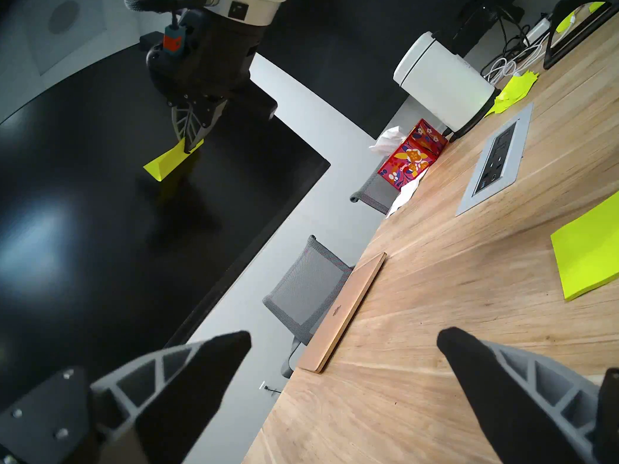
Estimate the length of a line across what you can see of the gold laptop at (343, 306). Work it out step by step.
Physical size ≈ 30.7 cm
Endpoints: (307, 370), (371, 259)
Size in the image = √((371 − 307)² + (370 − 259)²) = 128 px
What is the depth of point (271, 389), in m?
2.28
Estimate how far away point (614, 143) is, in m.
0.23
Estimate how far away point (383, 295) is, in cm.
52.8
